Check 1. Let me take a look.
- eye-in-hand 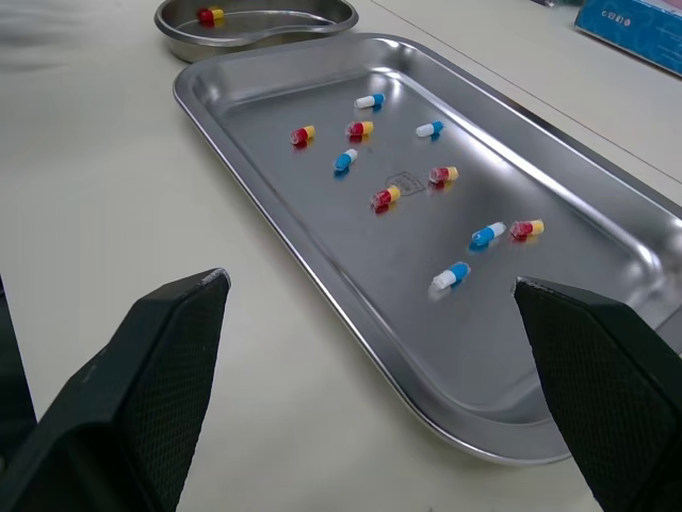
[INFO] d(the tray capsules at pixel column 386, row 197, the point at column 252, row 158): 8.6 cm
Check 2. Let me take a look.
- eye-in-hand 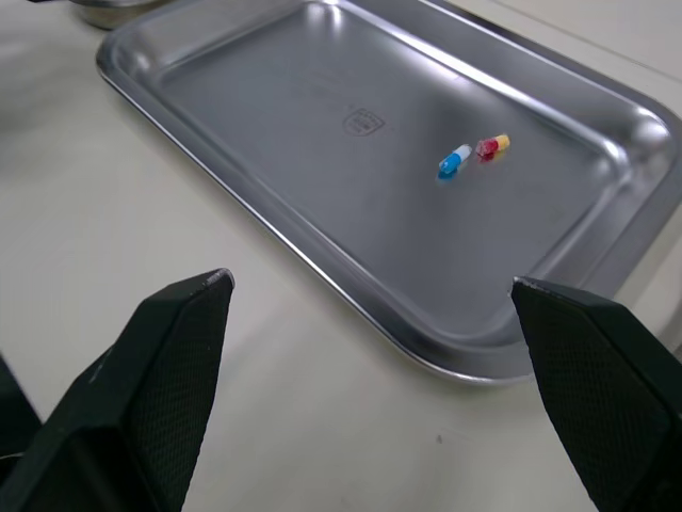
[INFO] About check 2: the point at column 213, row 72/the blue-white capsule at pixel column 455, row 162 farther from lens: the point at column 213, row 72
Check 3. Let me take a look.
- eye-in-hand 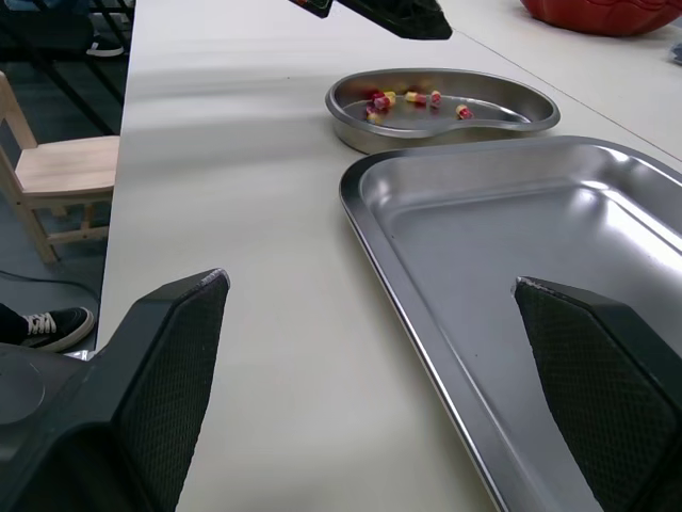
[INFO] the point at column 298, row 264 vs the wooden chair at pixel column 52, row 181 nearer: the point at column 298, row 264
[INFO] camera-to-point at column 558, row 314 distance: 8.2 cm
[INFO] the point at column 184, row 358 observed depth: 7.3 cm
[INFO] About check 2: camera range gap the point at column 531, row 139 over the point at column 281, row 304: 6.0 cm
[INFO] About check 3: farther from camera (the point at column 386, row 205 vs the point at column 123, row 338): the point at column 386, row 205
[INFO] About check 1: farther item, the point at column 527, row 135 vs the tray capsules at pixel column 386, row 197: the point at column 527, row 135
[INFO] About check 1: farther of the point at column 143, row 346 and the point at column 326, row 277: the point at column 326, row 277
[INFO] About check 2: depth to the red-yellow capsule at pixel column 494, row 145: 22.8 cm
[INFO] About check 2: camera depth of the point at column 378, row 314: 15.8 cm
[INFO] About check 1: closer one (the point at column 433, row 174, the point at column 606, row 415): the point at column 606, row 415
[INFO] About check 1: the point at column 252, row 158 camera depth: 25.6 cm
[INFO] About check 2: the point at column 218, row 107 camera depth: 25.2 cm
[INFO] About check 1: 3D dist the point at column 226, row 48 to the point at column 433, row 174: 19.2 cm
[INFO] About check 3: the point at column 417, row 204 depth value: 24.1 cm
